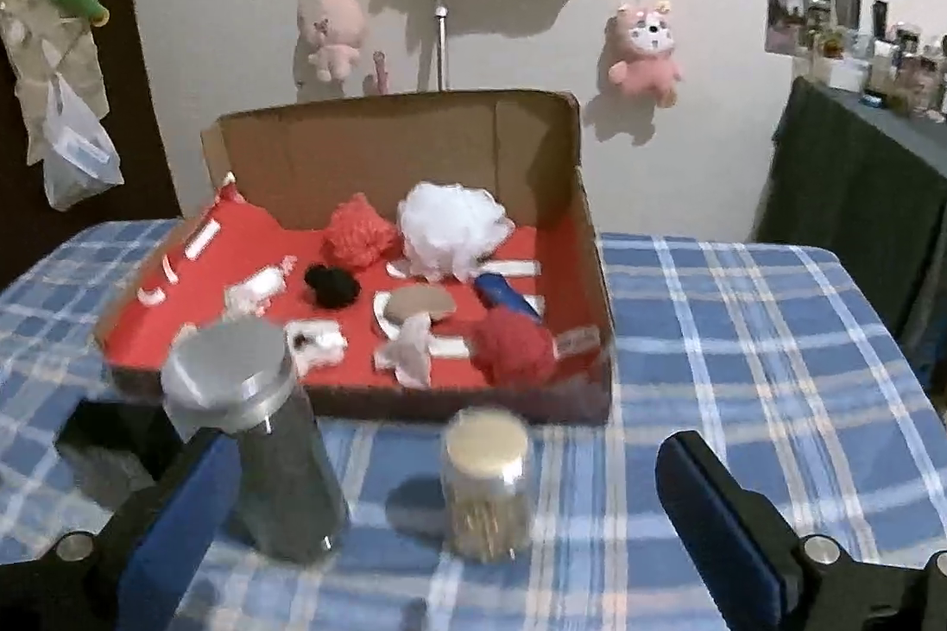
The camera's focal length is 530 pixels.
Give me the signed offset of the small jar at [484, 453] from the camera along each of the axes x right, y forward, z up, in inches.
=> [0.7, 8.5, -2.8]
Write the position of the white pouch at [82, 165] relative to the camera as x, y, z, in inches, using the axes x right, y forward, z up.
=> [-33.6, 40.4, 11.2]
